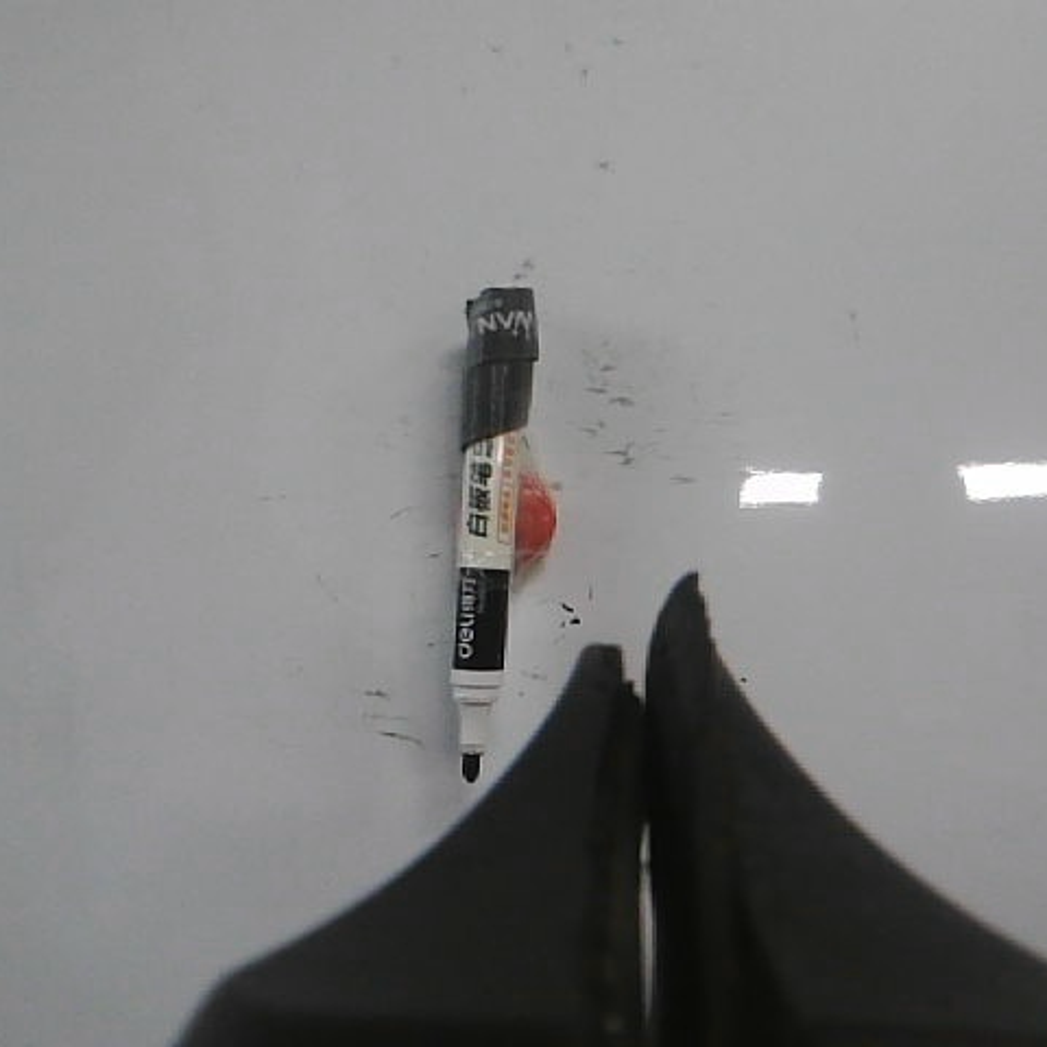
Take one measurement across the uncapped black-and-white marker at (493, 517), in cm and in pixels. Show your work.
Physical span ≈ 14.3 cm
Opposite edges: (481, 771), (504, 288)
Span in the image = sqrt((504 - 481)^2 + (771 - 288)^2) = 484 px
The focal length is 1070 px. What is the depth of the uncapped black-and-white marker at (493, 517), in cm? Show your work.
Depth = focal length * physical span / span in the image = 1070 * 14.3 / 484 = 31.6 cm
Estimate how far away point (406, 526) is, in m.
0.33
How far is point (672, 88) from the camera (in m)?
0.33
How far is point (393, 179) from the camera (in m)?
0.33
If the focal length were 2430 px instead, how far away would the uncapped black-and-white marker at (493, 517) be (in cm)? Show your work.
Depth = focal length * physical span / span in the image = 2430 * 14.3 / 484 = 71.8 cm
